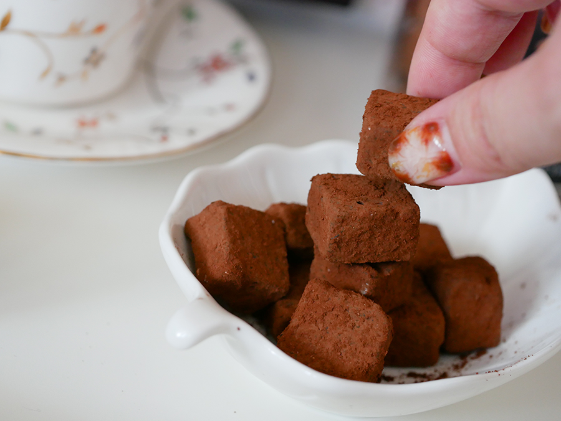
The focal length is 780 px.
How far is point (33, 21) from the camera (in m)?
0.22
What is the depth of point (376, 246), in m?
0.17
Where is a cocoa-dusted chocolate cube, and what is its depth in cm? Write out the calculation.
Location: (362, 218)
Endpoints: (308, 205), (418, 233)
Size in pixels = sqrt((418 - 308)^2 + (233 - 205)^2) = 114 px
Physical size: about 2.5 cm
Distance from the camera = focal length * physical size / size in pixels = 780 * 2.5 / 114 = 17.1 cm
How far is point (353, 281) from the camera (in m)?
0.17
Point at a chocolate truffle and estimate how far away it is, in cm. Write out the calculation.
Location: (338, 332)
Endpoints: (293, 314), (384, 354)
Size in pixels = sqrt((384 - 293)^2 + (354 - 314)^2) = 99 px
Physical size: about 2.0 cm
Distance from the camera = focal length * physical size / size in pixels = 780 * 2.0 / 99 = 15.8 cm
